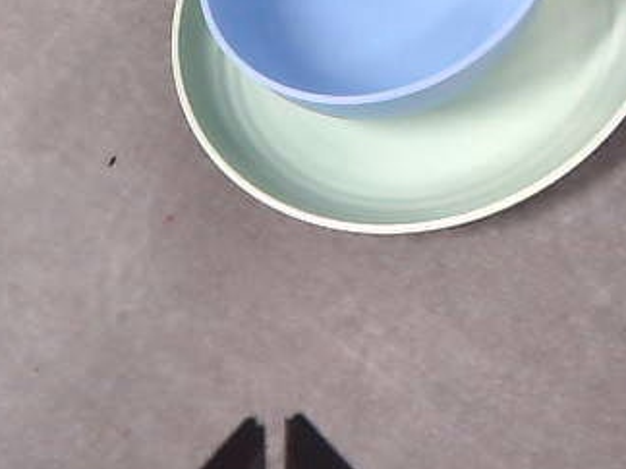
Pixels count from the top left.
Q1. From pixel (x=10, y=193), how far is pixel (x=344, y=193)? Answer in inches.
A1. Around 6.4 in.

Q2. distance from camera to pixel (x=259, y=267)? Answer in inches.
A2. Around 14.2 in.

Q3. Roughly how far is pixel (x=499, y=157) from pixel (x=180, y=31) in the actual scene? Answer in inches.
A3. Around 5.9 in.

